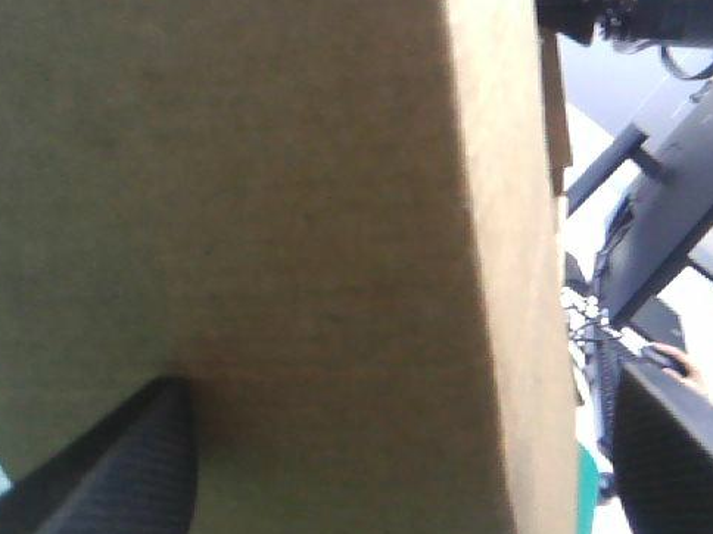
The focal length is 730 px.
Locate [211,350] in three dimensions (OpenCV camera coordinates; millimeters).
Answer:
(-23, 13, 118)

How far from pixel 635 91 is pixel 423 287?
1.929 metres

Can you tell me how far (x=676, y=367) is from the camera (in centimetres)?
128.3

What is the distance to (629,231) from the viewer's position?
118.5 centimetres

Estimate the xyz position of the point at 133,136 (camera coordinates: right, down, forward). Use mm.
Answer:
(-31, -18, 103)

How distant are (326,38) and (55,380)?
79mm

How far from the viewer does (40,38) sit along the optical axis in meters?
0.100

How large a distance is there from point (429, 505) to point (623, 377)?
3.8 cm

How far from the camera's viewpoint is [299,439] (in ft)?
0.400

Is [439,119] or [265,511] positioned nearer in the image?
[439,119]

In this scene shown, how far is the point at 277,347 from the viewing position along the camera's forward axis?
4.48 inches

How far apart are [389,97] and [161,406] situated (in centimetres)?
5.5

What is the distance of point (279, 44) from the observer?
0.091 metres

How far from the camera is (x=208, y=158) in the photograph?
101 millimetres

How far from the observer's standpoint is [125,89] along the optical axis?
0.100m

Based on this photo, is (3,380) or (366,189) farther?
(3,380)

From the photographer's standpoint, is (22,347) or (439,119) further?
(22,347)

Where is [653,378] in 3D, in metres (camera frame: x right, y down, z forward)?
(0.044, 0.017, 0.108)

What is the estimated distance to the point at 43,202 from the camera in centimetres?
11.2

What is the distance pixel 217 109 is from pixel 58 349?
55 millimetres

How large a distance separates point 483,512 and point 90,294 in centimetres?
7.2
